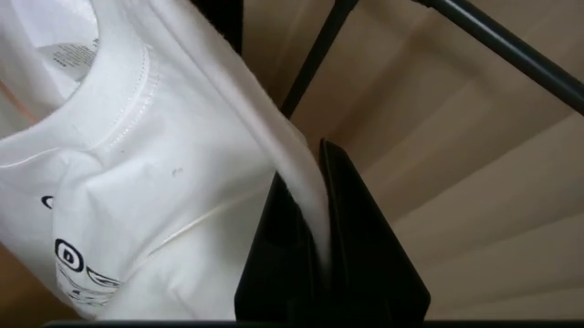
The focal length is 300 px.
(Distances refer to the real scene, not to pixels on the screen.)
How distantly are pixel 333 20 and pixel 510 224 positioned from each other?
0.610 meters

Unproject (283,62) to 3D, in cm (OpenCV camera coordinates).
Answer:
(-1.9, -22.6, 64.9)

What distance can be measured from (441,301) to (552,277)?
0.401 metres

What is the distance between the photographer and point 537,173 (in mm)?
538

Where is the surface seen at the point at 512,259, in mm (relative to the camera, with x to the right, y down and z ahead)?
(527, 223, 705)

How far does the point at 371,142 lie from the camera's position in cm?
67.0

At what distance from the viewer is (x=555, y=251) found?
0.634 m

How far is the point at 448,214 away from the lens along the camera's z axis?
70.6cm

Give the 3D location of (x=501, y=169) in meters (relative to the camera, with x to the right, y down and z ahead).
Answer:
(0.399, 0.006, 0.563)

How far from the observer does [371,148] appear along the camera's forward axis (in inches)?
26.83

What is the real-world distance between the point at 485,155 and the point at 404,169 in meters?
0.163

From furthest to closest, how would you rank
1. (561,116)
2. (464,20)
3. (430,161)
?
(430,161)
(561,116)
(464,20)

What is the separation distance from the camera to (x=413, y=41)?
19.53 inches

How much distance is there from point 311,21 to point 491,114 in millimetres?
359

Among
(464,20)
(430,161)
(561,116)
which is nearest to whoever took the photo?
(464,20)

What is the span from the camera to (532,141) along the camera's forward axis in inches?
19.85

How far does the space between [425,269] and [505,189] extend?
0.443 m

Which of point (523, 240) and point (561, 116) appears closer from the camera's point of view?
point (561, 116)

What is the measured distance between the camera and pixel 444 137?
57.4 centimetres

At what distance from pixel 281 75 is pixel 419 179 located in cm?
39.6

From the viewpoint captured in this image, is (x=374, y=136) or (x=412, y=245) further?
(x=412, y=245)

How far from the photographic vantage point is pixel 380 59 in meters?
0.546

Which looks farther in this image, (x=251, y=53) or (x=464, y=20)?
(x=251, y=53)
